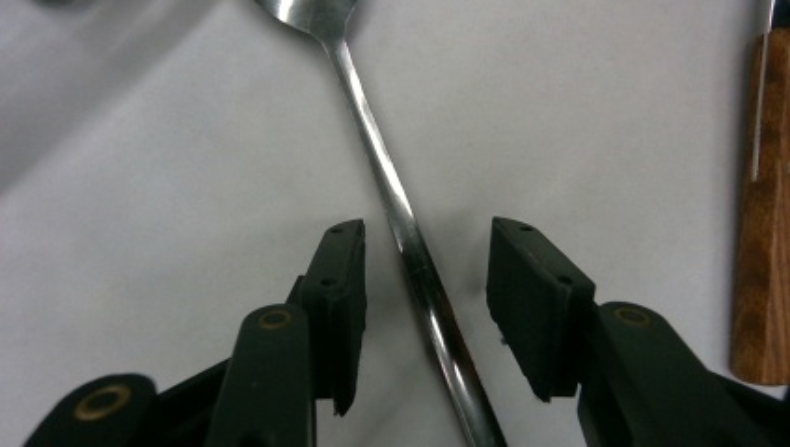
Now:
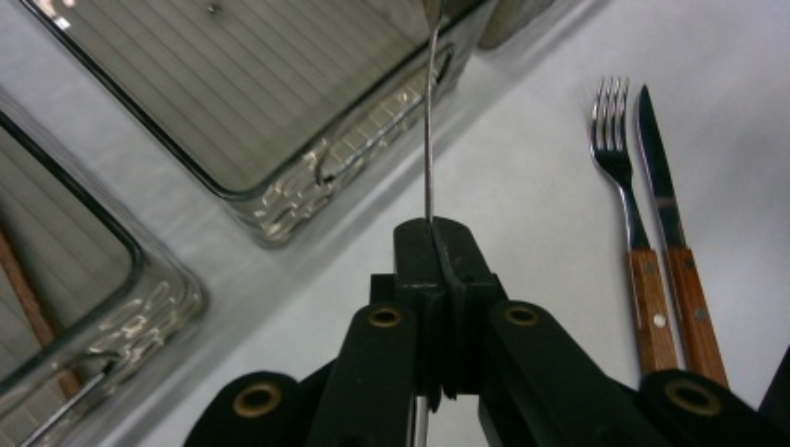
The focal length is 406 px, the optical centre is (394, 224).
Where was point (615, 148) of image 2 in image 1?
out of view
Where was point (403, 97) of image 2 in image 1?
out of view
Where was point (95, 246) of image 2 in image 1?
out of view
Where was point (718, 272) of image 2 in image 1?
out of view
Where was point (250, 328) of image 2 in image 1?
[30, 157]
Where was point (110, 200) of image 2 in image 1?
out of view
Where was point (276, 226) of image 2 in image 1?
out of view
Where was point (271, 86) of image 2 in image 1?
out of view
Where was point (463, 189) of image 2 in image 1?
out of view
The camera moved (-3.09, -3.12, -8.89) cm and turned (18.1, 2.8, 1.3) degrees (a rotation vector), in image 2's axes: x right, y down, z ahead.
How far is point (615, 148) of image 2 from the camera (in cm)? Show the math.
Same point in image 1: out of view, so can't triangulate
Depth: about 24.1 cm
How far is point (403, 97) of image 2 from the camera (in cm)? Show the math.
Same point in image 1: out of view, so can't triangulate
Depth: about 17.5 cm
